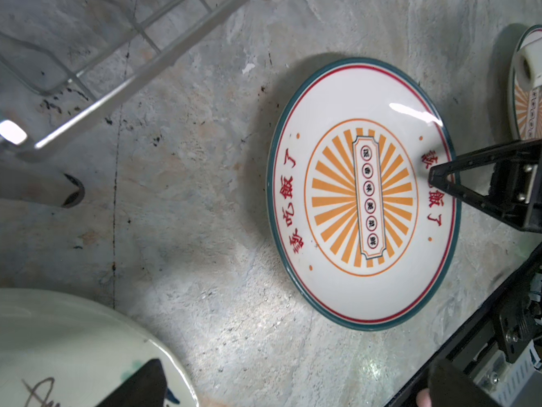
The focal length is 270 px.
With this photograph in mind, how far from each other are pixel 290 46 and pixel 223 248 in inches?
5.89

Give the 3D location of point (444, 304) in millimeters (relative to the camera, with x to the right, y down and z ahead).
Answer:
(182, 99, 268)

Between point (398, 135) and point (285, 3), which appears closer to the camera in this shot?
point (285, 3)

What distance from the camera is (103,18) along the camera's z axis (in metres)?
0.169

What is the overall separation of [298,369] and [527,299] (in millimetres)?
317

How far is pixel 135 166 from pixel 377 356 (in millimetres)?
235

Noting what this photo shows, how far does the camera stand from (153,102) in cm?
17.7

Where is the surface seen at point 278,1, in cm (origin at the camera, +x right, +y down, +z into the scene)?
(0.7, -14.1, 21.2)

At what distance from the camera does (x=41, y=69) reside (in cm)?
15.7

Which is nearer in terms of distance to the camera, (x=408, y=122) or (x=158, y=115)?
(x=158, y=115)

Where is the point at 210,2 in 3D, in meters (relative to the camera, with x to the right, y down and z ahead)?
(-0.039, -0.125, 0.193)

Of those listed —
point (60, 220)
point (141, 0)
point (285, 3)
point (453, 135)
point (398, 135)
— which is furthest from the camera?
point (453, 135)

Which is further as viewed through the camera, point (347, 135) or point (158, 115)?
point (347, 135)

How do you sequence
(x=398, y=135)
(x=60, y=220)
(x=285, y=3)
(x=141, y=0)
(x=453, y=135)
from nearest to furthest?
1. (x=60, y=220)
2. (x=141, y=0)
3. (x=285, y=3)
4. (x=398, y=135)
5. (x=453, y=135)

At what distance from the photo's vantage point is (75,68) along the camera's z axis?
0.535 ft

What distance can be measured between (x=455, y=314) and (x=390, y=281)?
4.45 inches

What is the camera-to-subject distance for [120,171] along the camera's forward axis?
6.61 inches

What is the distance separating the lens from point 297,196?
20.6 centimetres

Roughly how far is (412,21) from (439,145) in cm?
12.2

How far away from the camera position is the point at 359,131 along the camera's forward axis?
0.227 m

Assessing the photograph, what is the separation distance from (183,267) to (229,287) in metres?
0.032

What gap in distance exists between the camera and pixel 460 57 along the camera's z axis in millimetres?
296

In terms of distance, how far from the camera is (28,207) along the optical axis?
152 millimetres
